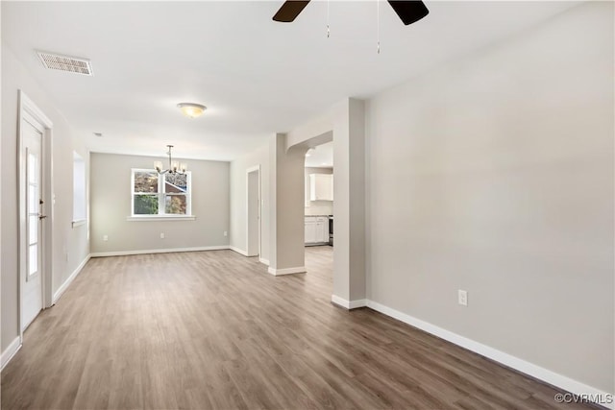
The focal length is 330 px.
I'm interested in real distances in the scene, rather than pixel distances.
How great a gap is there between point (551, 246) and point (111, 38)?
3.35 m

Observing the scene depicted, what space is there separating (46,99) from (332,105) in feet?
10.3

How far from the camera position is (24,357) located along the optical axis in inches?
97.7

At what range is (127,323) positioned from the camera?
10.6ft

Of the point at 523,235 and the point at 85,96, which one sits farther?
the point at 85,96

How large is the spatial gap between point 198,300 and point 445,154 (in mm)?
3244

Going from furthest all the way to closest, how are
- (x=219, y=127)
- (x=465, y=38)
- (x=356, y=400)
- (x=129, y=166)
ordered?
(x=129, y=166), (x=219, y=127), (x=465, y=38), (x=356, y=400)

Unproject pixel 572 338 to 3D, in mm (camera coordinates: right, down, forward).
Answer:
(1653, 834, 2035)

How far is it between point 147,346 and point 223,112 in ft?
9.32

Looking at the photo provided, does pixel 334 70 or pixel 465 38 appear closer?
pixel 465 38

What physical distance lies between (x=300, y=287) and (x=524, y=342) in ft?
9.52

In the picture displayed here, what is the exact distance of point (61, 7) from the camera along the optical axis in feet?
6.51

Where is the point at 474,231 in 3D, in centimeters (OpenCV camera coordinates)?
(134, 22, 261)

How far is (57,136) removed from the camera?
401 centimetres

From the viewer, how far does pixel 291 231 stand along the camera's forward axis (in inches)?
218

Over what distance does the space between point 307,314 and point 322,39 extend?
8.70 ft

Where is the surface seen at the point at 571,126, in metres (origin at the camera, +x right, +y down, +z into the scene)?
(1.66, -0.50, 2.05)

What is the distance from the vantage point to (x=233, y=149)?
691cm

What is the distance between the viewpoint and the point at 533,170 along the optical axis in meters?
2.23

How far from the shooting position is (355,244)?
3723mm

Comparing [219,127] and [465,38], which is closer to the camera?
[465,38]

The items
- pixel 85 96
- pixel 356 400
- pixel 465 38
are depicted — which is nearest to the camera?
pixel 356 400

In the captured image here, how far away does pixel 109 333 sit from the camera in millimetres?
2969
